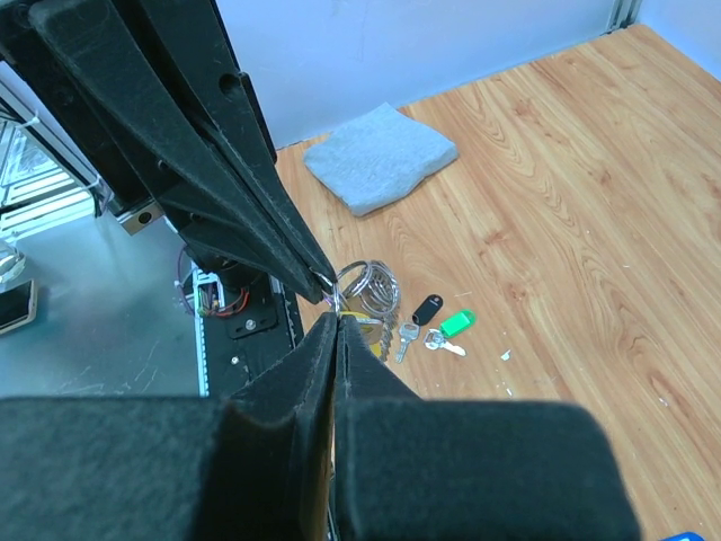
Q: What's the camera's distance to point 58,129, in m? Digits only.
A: 0.698
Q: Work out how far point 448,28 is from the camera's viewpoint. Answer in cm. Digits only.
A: 74.8
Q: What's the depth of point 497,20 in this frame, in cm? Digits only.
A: 75.9
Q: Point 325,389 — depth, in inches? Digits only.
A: 3.4
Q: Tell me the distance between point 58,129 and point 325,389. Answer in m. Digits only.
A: 0.813
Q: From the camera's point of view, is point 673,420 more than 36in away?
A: No.
